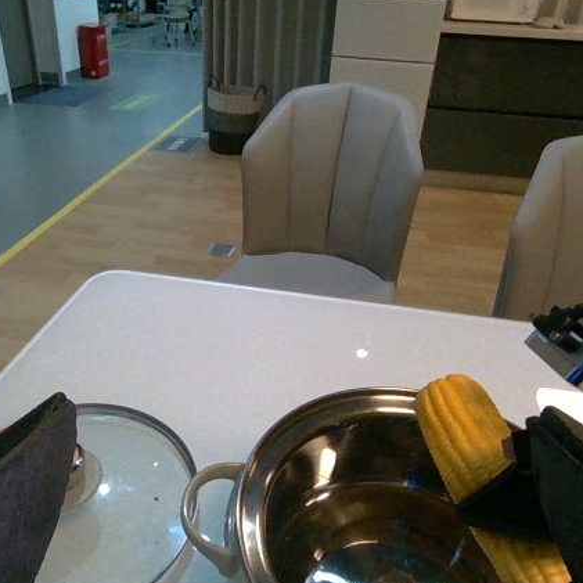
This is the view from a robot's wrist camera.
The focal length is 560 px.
Using the gripper's own axes, the move from the fingertips to the lid at <121, 508> is 12.3 cm left, 33.4 cm down and 25.5 cm forward.
